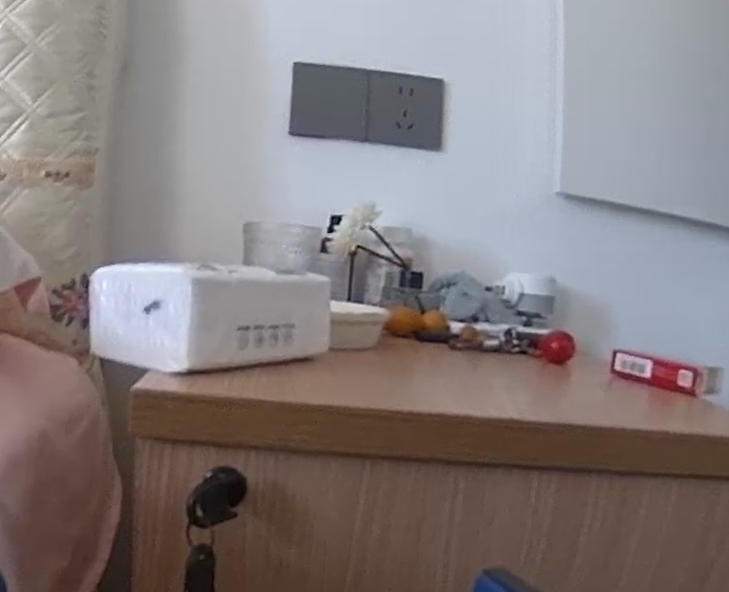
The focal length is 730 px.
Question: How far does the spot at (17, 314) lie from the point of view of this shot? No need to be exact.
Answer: The spot at (17, 314) is at a depth of 0.55 m.

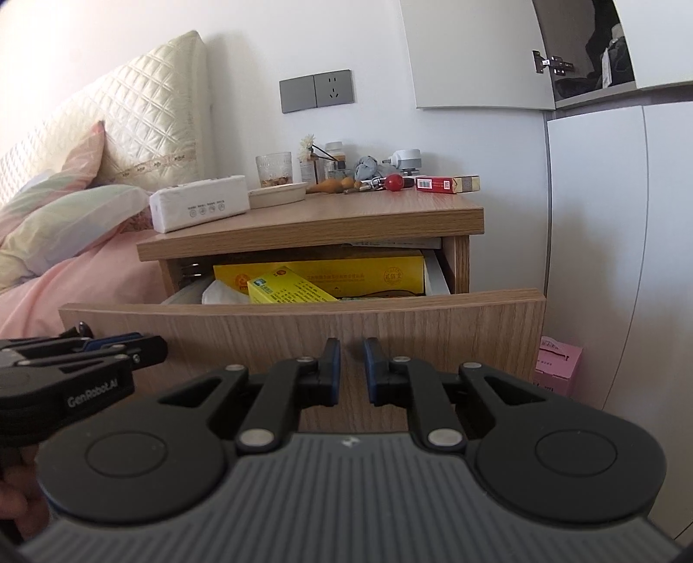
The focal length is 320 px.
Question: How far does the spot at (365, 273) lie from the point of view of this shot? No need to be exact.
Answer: The spot at (365, 273) is at a depth of 0.36 m.

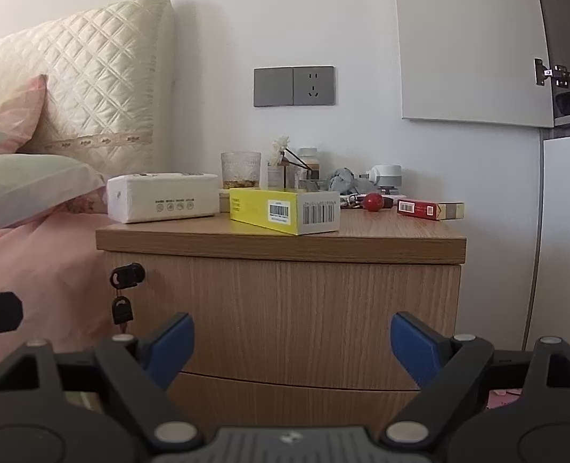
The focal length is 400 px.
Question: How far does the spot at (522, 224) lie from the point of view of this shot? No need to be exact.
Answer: The spot at (522, 224) is at a depth of 0.77 m.

